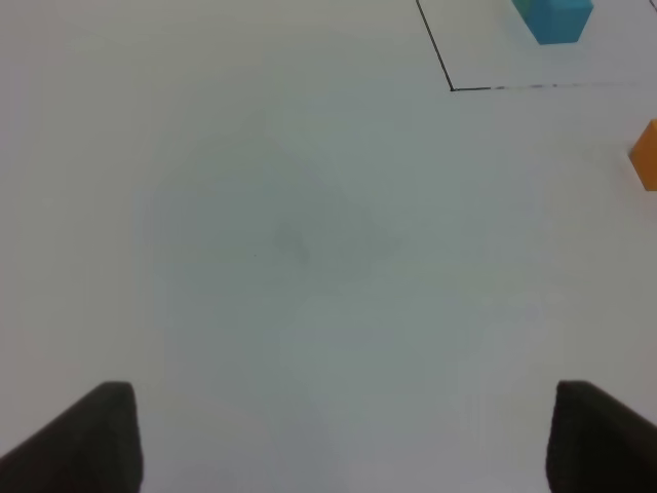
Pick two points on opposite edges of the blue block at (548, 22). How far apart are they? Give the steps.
True span ~ 5.4 cm
Endpoints: (526, 22), (585, 22)
Apparent span = 585 - 526 = 59 px
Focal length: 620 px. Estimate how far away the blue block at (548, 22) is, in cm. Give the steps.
Distance from the camera = focal length * true span / apparent span = 620 * 5.4 / 59 = 56.7 cm
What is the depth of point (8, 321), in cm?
36.3
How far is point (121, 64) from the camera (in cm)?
52.3
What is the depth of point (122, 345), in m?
0.358
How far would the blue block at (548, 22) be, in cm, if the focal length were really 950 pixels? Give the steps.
Distance from the camera = focal length * true span / apparent span = 950 * 5.4 / 59 = 86.9 cm
